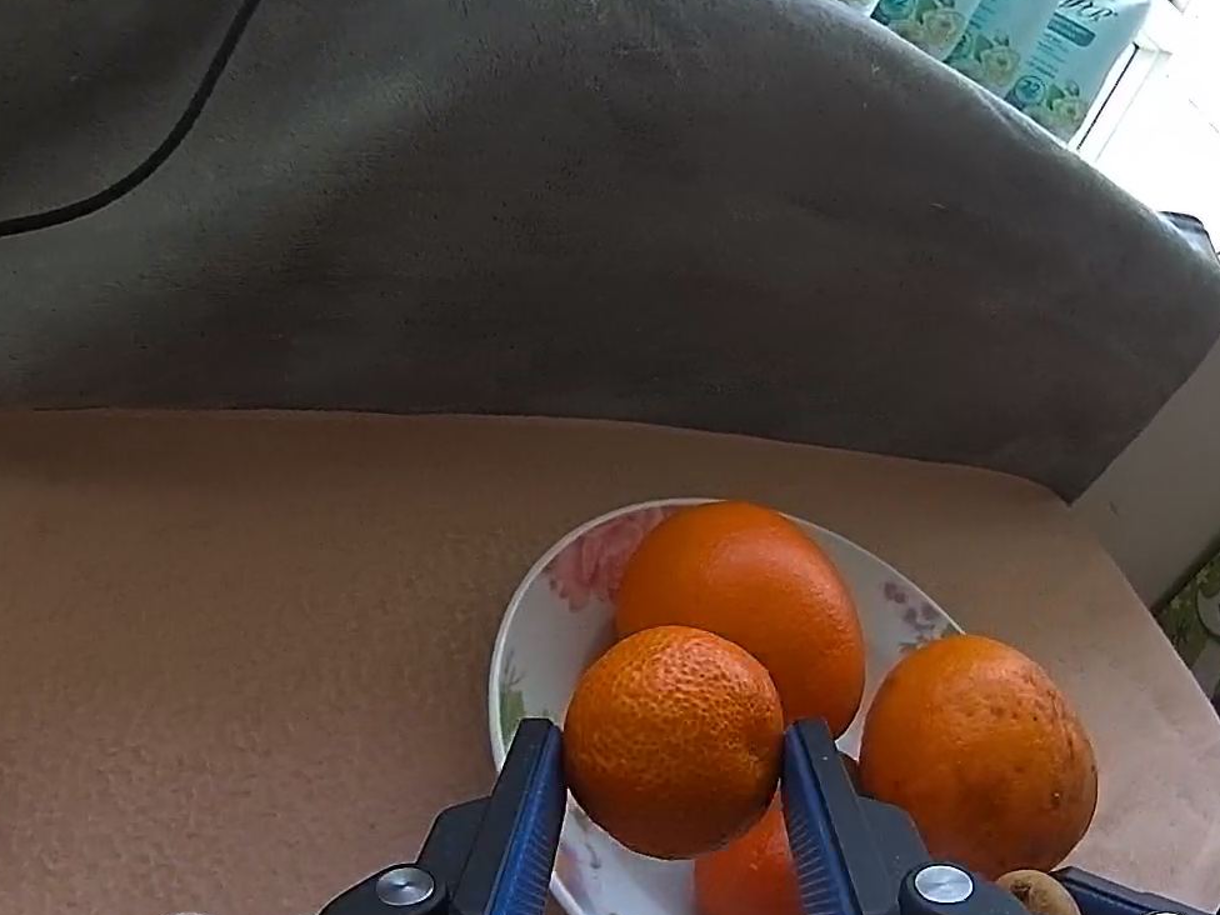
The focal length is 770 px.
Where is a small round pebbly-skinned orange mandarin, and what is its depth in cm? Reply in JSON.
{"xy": [674, 740], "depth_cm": 10.7}
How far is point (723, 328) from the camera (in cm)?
27.4
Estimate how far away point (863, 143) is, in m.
0.23
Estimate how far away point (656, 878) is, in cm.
17.8
